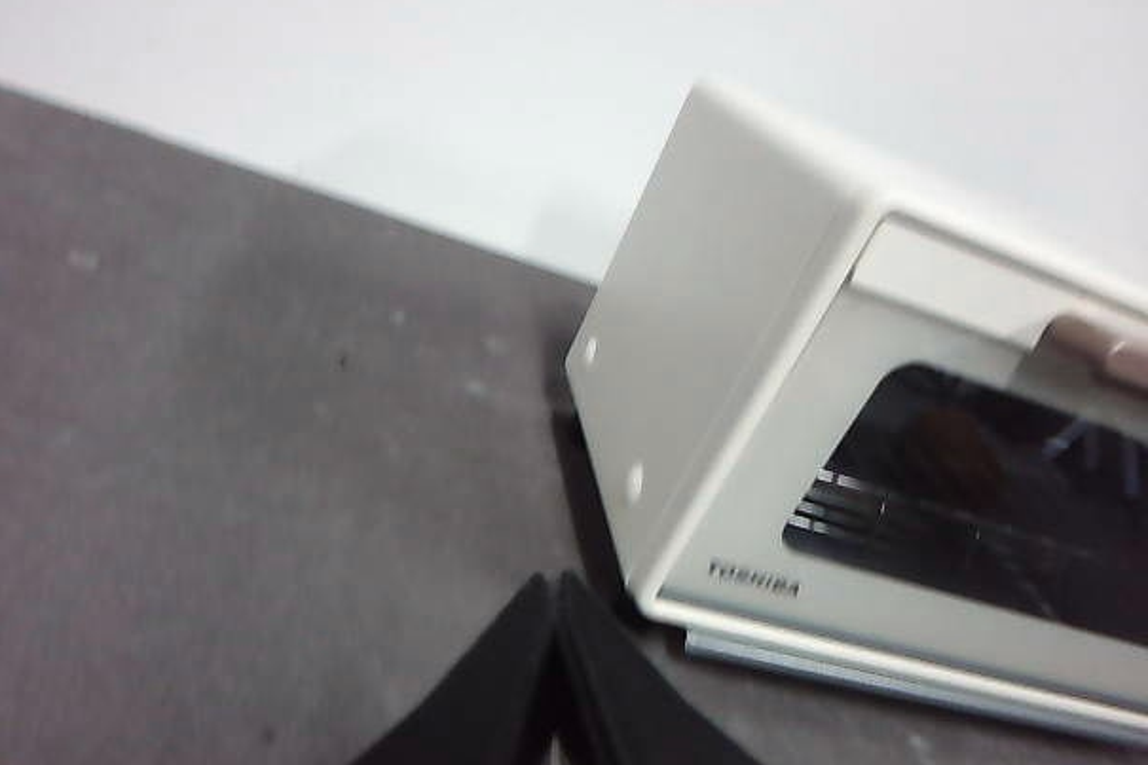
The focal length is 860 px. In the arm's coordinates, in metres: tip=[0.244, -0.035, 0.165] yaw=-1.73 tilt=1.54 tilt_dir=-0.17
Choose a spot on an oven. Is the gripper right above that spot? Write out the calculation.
Oven: pixel (826, 426)
Going straight down, the gripper lands: below the picture
Gap right in the picture ≈ 0.107 m
Gap up in the picture ≈ 0.172 m
Picture right, in the arm's axes = (cos(yaw), sin(yaw)) = (cos(-1.73), sin(-1.73)) = (-0.159, -0.987)
Picture up, in the arm's axes = (-sin(yaw), cos(yaw)) = (0.987, -0.159)
Move = gap right × picture right + gap up × picture up = 0.107 × (-0.159, -0.987) + 0.172 × (0.987, -0.159) = (0.153, -0.133) m
New position = tip + move = (0.244, -0.035) + (0.153, -0.133) = (0.397, -0.168) m
Distance to move = √(0.153² + (-0.133)²) = 0.203 m
Lined up (within 0.02 m)? 0.203 ≥ 0.02, so no
